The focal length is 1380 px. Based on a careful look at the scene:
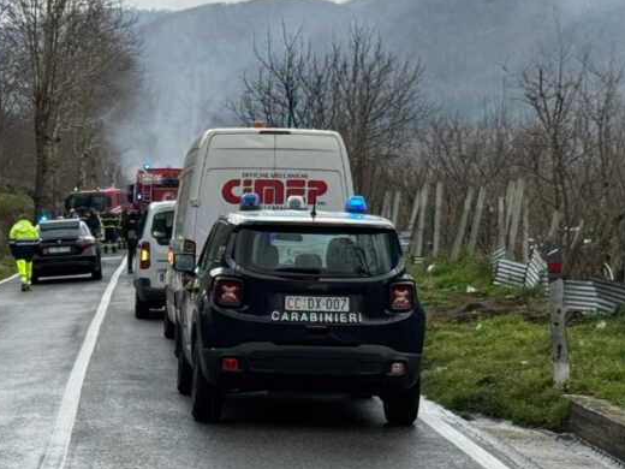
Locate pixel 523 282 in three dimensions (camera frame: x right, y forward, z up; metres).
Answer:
(3.28, 21.74, -0.74)

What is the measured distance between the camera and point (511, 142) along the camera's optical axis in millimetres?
32386

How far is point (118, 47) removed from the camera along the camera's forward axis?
65.6 metres

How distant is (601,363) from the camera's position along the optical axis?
12.6 meters

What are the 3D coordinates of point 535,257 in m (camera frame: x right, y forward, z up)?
(3.42, 21.44, -0.36)

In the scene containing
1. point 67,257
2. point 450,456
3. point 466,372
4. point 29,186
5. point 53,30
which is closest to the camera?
point 450,456

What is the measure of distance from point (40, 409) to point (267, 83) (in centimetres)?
2883

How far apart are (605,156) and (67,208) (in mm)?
46729

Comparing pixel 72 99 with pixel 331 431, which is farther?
pixel 72 99

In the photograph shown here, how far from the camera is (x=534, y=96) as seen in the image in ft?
80.3

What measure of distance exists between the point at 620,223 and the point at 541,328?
4.20m

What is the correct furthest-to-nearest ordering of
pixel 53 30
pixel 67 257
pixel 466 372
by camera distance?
pixel 53 30, pixel 67 257, pixel 466 372

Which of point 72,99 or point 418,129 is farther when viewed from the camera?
point 72,99

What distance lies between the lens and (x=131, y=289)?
97.9ft

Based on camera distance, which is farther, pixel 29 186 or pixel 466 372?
pixel 29 186

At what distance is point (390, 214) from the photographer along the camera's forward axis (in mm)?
36079

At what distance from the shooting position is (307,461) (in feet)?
29.2

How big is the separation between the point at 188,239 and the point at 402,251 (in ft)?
13.7

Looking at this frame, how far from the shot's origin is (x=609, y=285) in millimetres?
16609

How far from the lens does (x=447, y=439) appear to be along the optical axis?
9.90m

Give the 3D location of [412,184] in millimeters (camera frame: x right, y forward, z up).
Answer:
(2511, 34829, 1251)

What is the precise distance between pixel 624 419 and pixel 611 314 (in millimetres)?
6958

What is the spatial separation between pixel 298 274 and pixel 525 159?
63.5 ft
